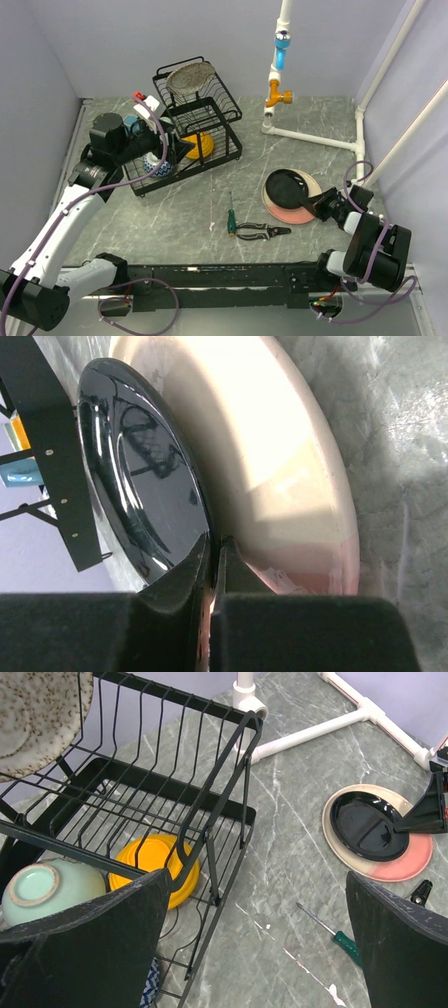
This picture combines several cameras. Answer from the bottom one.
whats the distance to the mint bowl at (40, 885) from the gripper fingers Close to 34.2 centimetres.
